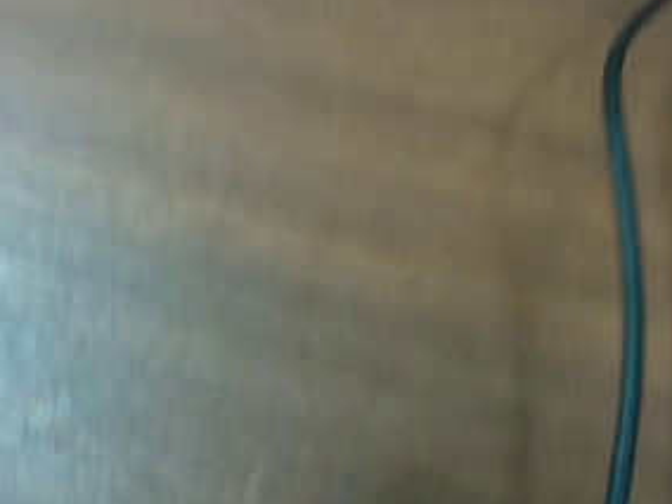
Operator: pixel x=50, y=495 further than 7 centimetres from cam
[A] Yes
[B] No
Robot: A
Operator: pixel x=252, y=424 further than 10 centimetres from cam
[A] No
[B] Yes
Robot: B
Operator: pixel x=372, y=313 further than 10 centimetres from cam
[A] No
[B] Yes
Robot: B
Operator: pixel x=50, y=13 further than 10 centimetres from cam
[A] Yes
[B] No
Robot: A
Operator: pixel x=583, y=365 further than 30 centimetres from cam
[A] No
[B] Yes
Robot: A
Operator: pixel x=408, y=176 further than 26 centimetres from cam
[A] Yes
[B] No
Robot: B
